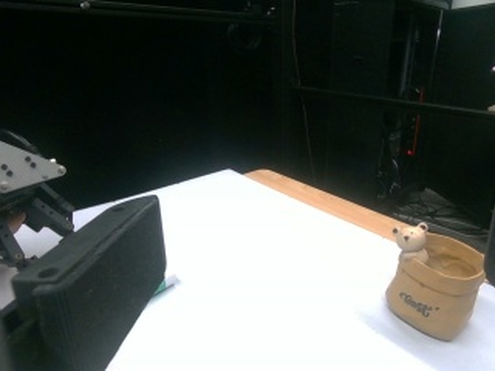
Prompt: Could you tell me whether the little tan sack-shaped pot at (x=432, y=289) would fit into a gap 40mm wide? Answer yes or no.
Response: no

